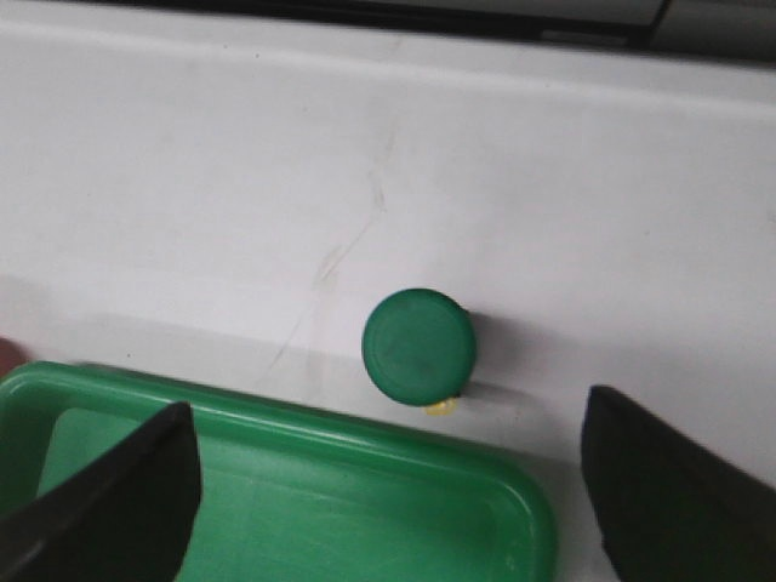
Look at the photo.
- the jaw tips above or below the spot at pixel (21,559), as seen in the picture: above
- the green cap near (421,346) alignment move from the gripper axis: right 9 mm, then down 20 mm
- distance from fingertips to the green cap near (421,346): 82 mm
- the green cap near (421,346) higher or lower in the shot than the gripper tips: higher
